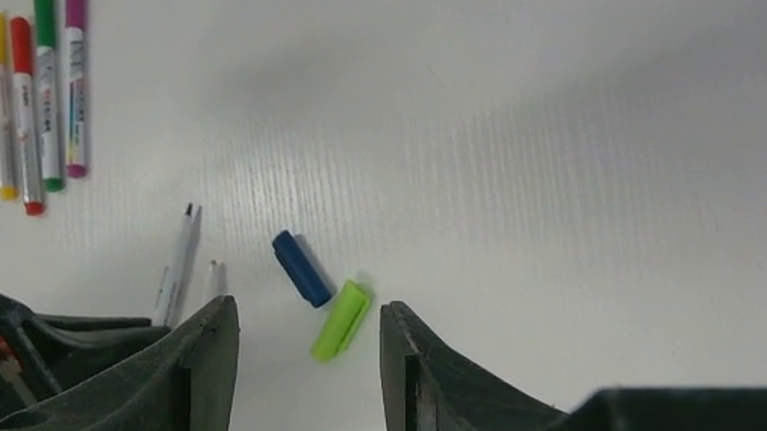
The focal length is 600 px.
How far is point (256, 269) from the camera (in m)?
0.318
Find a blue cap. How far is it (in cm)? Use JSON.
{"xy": [292, 257], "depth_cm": 29.9}
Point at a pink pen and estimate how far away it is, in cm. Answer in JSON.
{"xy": [76, 162], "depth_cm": 37.9}
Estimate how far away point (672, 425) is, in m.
0.033
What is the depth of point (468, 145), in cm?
27.4
